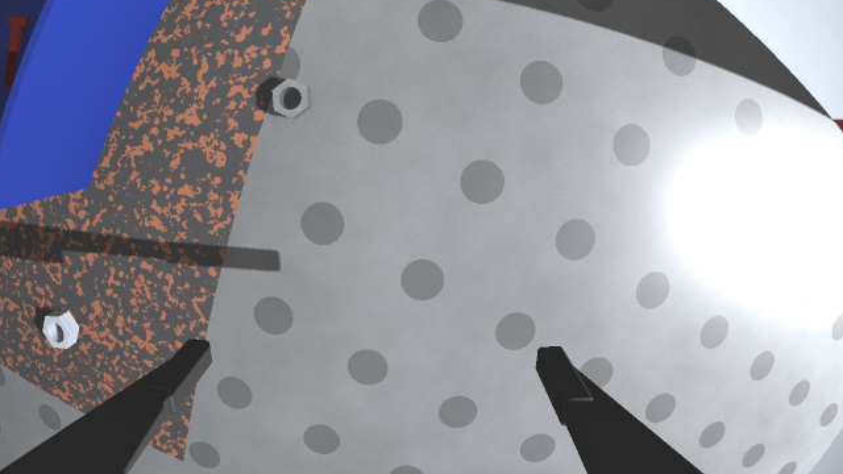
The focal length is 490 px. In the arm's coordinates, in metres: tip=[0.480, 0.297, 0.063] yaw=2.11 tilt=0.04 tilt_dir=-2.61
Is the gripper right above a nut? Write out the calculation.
Nut: pixel (279, 96)
Going straight down, the gripper lands at: (383, 282)
Gap right in the picture ≈ -0.037 m
Gap up in the picture ≈ 0.070 m
Picture right, in the arm's axes = (cos(yaw), sin(yaw)) = (cos(2.11), sin(2.11)) = (-0.513, 0.858)
Picture up, in the arm's axes = (-sin(yaw), cos(yaw)) = (-0.858, -0.513)
Move = gap right × picture right + gap up × picture up = -0.037 × (-0.513, 0.858) + 0.070 × (-0.858, -0.513) = (-0.041, -0.068) m
New position = tip + move = (0.480, 0.297) + (-0.041, -0.068) = (0.439, 0.229) m
Distance to move = √((-0.041)² + (-0.068)²) = 0.079 m
Lined up (within 0.02 m)? 0.079 ≥ 0.02, so no
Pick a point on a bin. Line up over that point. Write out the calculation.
Bin: pixel (70, 40)
Going straight down, the gripper lands at: (383, 282)
Gap right in the picture ≈ -0.098 m
Gap up in the picture ≈ 0.091 m
Picture right, in the arm's axes = (cos(yaw), sin(yaw)) = (cos(2.11), sin(2.11)) = (-0.513, 0.858)
Picture up, in the arm's axes = (-sin(yaw), cos(yaw)) = (-0.858, -0.513)
Move = gap right × picture right + gap up × picture up = -0.098 × (-0.513, 0.858) + 0.091 × (-0.858, -0.513) = (-0.028, -0.131) m
New position = tip + move = (0.480, 0.297) + (-0.028, -0.131) = (0.452, 0.166) m
Distance to move = √((-0.028)² + (-0.131)²) = 0.134 m
Lined up already (within 0.02 m)? 0.134 ≥ 0.02, so no
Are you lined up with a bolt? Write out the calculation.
Bolt: pixel (13, 46)
Going straight down, the gripper lands at: (383, 282)
Gap right in the picture ≈ -0.165 m
Gap up in the picture ≈ 0.104 m
Picture right, in the arm's axes = (cos(yaw), sin(yaw)) = (cos(2.11), sin(2.11)) = (-0.513, 0.858)
Picture up, in the arm's axes = (-sin(yaw), cos(yaw)) = (-0.858, -0.513)
Move = gap right × picture right + gap up × picture up = -0.165 × (-0.513, 0.858) + 0.104 × (-0.858, -0.513) = (-0.005, -0.195) m
New position = tip + move = (0.480, 0.297) + (-0.005, -0.195) = (0.475, 0.102) m
Distance to move = √((-0.005)² + (-0.195)²) = 0.195 m
Lined up (within 0.02 m)? 0.195 ≥ 0.02, so no
